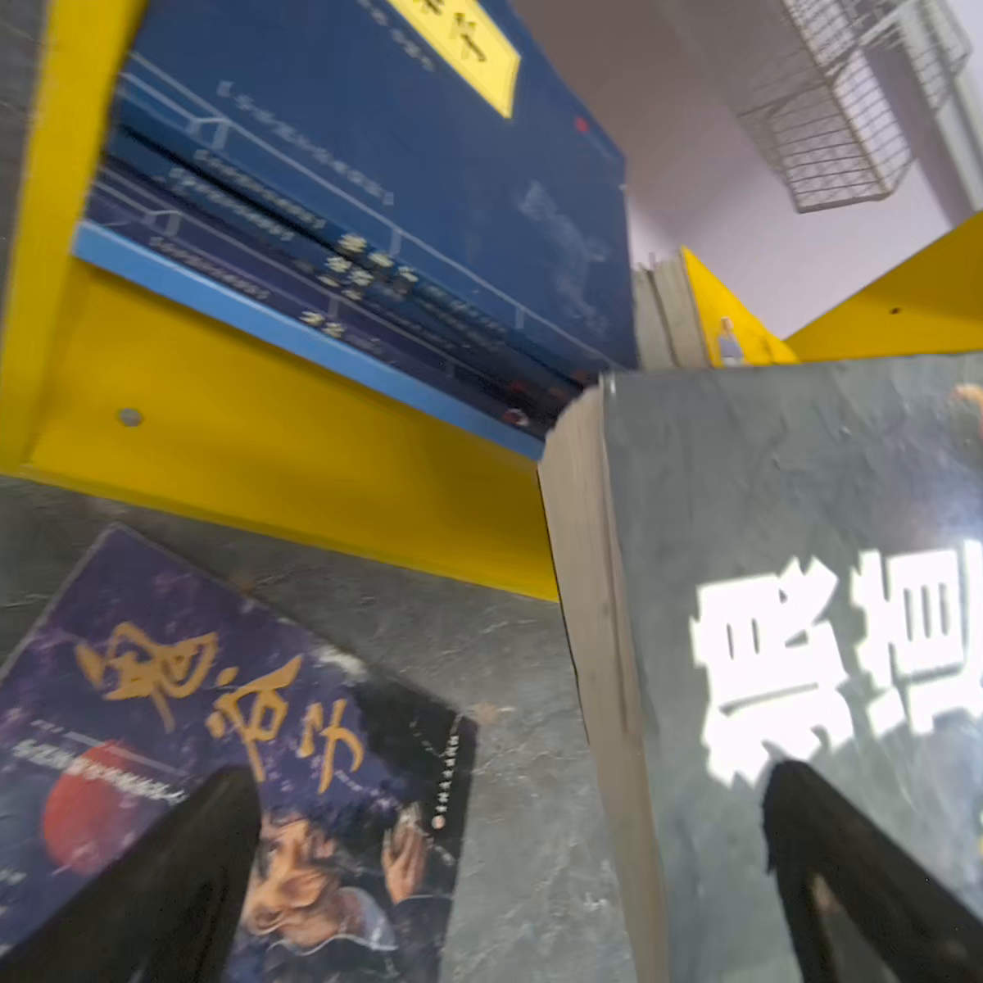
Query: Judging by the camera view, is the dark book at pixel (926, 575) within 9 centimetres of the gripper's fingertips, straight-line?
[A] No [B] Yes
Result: A
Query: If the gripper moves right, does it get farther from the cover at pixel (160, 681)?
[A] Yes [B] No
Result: A
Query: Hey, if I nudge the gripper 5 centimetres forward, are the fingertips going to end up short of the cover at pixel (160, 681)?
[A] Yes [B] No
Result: A
